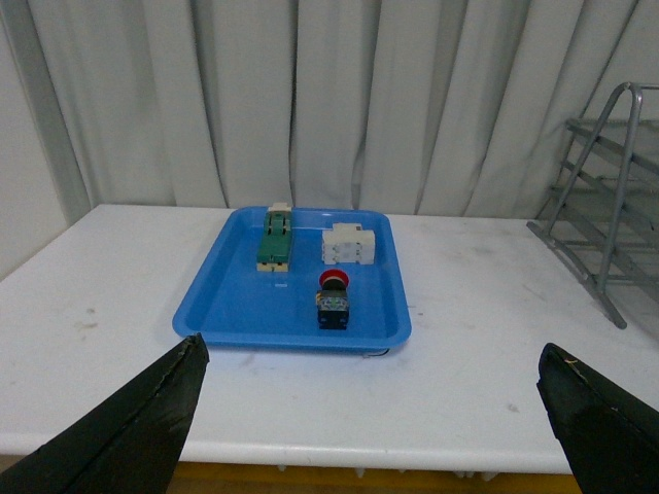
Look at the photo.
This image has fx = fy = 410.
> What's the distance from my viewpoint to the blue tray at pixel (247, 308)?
Approx. 52.5 centimeters.
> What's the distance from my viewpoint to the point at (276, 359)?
Approx. 45.3 centimeters.
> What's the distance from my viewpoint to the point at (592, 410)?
Approx. 8.0 centimeters.
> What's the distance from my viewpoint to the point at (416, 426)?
Approx. 38.8 centimeters.
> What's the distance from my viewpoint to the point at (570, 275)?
Approx. 63.2 centimeters.
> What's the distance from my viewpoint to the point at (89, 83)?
Approx. 63.7 centimeters.
